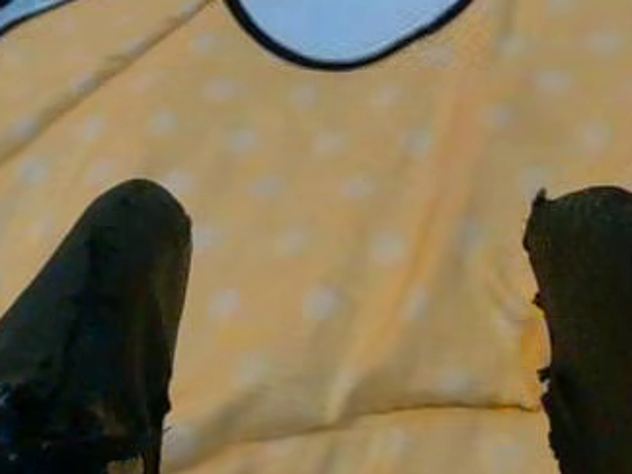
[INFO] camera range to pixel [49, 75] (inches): 12
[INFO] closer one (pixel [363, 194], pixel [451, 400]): pixel [451, 400]
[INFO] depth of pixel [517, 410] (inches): 8
